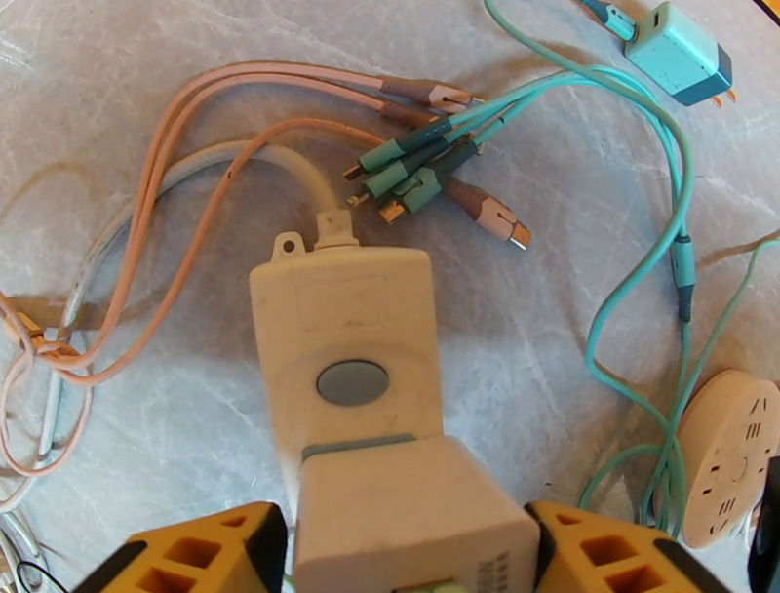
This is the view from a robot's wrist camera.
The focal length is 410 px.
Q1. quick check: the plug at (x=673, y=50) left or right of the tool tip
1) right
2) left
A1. 1) right

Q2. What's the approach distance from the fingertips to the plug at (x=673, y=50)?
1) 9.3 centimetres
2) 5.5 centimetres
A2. 1) 9.3 centimetres

